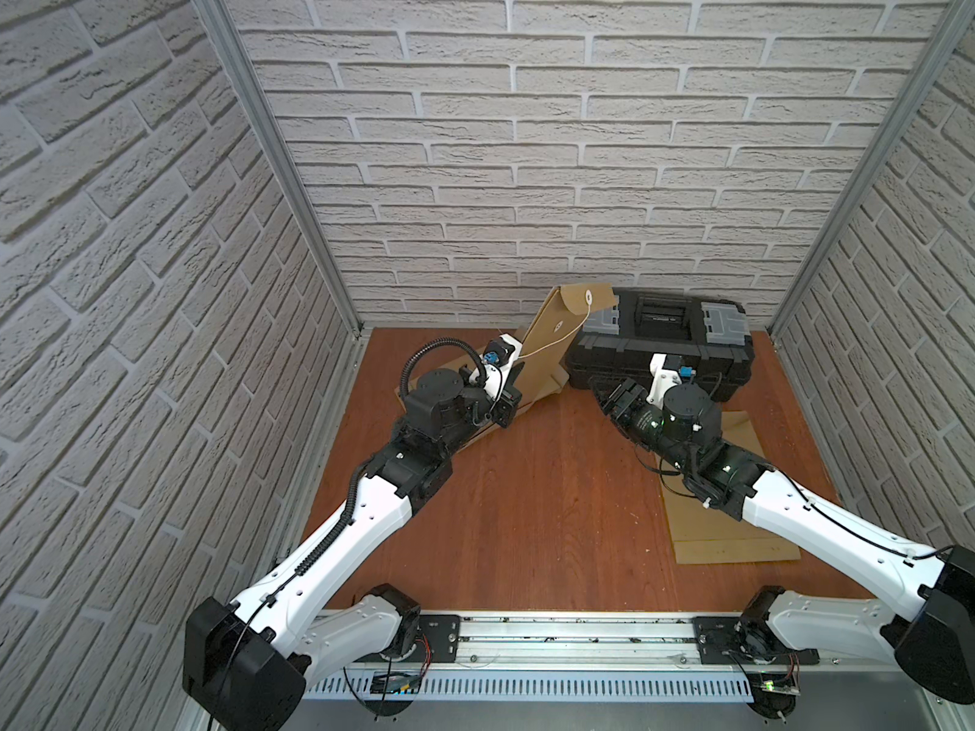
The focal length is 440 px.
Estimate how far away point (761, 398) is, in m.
1.09
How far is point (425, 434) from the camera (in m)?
0.54
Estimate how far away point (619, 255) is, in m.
1.10
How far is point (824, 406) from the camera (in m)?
1.07
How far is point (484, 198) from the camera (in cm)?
98.1
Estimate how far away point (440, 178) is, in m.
0.95
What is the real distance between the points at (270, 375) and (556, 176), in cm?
71.8
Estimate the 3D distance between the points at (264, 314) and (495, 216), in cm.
52.5
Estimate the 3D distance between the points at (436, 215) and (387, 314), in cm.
35.9
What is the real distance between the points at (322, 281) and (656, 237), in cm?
83.2
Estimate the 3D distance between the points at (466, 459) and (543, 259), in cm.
52.3
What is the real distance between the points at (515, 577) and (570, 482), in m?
0.22
